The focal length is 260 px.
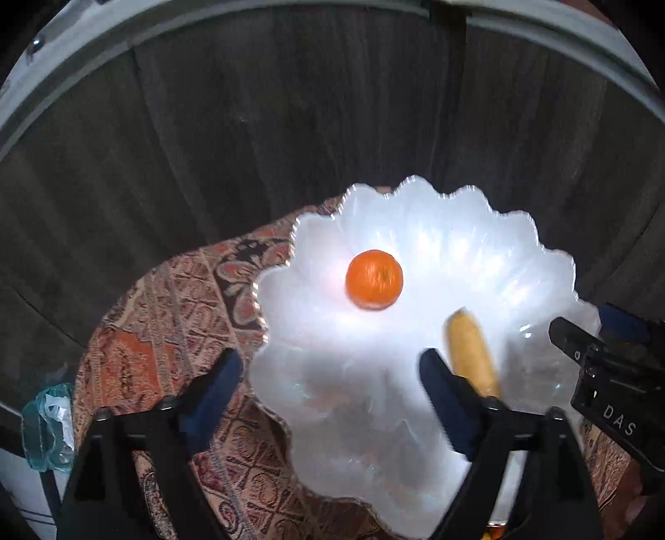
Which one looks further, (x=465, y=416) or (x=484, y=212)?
(x=484, y=212)

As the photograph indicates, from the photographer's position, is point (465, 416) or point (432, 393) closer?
point (465, 416)

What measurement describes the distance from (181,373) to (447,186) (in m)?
0.510

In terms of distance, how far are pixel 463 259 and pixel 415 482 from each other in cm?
19.8

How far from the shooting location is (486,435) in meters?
0.054

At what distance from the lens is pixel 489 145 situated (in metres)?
0.302

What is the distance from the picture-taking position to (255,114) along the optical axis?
0.837 feet

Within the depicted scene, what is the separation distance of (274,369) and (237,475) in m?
0.101

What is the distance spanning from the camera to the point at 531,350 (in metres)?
0.171

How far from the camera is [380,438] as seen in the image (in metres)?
0.149

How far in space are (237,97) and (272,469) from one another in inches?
14.48

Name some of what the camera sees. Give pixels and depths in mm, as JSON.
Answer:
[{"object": "white scalloped bowl", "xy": [519, 249], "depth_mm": 198}, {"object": "banana", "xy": [471, 353], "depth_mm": 170}, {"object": "orange", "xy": [374, 279], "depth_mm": 191}, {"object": "patterned cloth", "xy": [174, 299], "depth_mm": 239}]

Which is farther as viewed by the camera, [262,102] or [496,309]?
[262,102]

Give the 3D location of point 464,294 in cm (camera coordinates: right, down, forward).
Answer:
(12.6, 1.2, 21.6)

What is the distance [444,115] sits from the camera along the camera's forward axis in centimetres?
35.1

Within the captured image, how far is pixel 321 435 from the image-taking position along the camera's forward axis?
132 mm

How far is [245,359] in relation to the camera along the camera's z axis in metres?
0.201

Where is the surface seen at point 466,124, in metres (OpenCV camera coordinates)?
(0.225, -0.259, 0.319)
